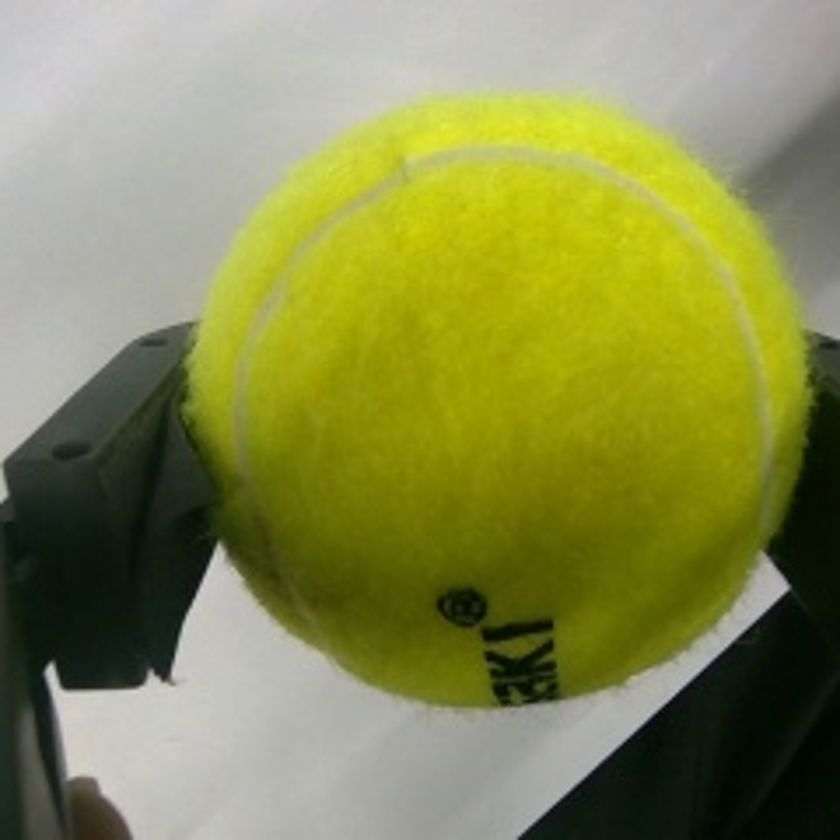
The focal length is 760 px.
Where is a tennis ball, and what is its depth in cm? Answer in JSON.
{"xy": [495, 397], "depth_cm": 7.5}
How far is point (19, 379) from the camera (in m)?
0.16
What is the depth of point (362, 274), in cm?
7.6
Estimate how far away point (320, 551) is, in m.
0.08
